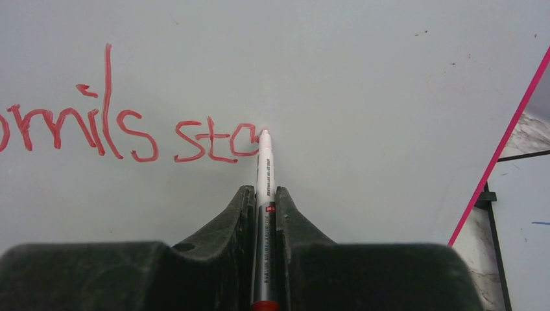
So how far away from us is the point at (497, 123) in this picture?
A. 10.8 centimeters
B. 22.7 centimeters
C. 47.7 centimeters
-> B
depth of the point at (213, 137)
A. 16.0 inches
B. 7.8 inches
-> B
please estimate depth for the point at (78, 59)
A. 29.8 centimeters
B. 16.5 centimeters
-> B
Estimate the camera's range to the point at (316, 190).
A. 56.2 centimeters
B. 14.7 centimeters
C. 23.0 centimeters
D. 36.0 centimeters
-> C
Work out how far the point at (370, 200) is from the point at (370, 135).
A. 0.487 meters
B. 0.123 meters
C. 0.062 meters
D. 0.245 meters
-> C
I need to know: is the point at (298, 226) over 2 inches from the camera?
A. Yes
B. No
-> A
